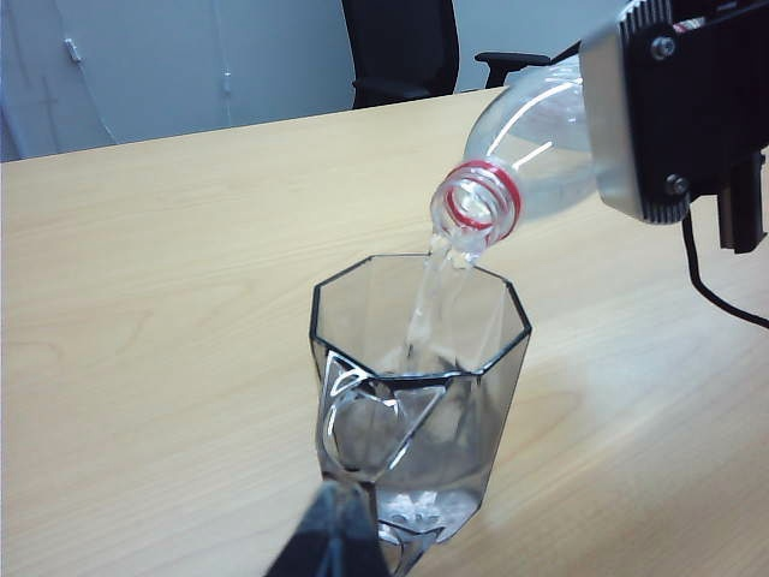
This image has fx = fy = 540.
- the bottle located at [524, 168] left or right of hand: Right
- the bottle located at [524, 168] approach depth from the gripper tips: 14.5 centimeters
